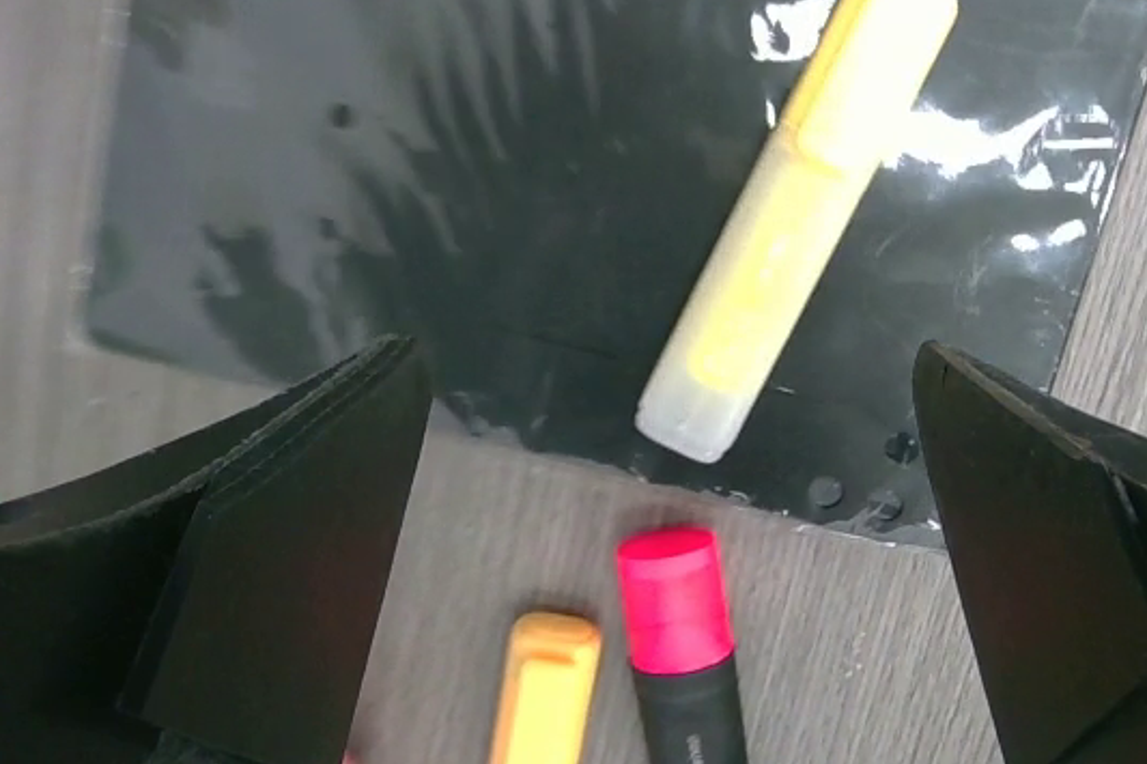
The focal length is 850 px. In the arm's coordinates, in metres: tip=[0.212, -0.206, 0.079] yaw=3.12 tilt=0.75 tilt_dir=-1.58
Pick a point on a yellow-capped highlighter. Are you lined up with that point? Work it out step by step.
Yellow-capped highlighter: at (894, 13)
Going straight down, the gripper lands at: (673, 299)
Error right in the image ≈ 0.048 m
Error up in the image ≈ 0.066 m
Image right, in the arm's axes = (cos(yaw), sin(yaw)) = (cos(3.12), sin(3.12)) = (-1.000, 0.022)
Image up, in the arm's axes = (-sin(yaw), cos(yaw)) = (-0.022, -1.000)
Move = error right × image right + error up × image up = 0.048 × (-1.000, 0.022) + 0.066 × (-0.022, -1.000) = (-0.049, -0.065) m
Goal = tip + move = (0.212, -0.206) + (-0.049, -0.065) = (0.163, -0.271) m
Distance to move = √((-0.049)² + (-0.065)²) = 0.081 m
Lined up (within 0.02 m)? 0.081 ≥ 0.02, so no
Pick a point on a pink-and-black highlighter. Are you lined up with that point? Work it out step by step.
Pink-and-black highlighter: at (670, 569)
Going straight down, the gripper lands at: (673, 299)
Error right in the image ≈ -0.001 m
Error up in the image ≈ -0.065 m
Image right, in the arm's axes = (cos(yaw), sin(yaw)) = (cos(3.12), sin(3.12)) = (-1.000, 0.022)
Image up, in the arm's axes = (-sin(yaw), cos(yaw)) = (-0.022, -1.000)
Move = error right × image right + error up × image up = -0.001 × (-1.000, 0.022) + (-0.065) × (-0.022, -1.000) = (0.002, 0.065) m
Goal = tip + move = (0.212, -0.206) + (0.002, 0.065) = (0.214, -0.141) m
Distance to move = √(0.002² + 0.065²) = 0.065 m
Lined up (within 0.02 m)? 0.065 ≥ 0.02, so no
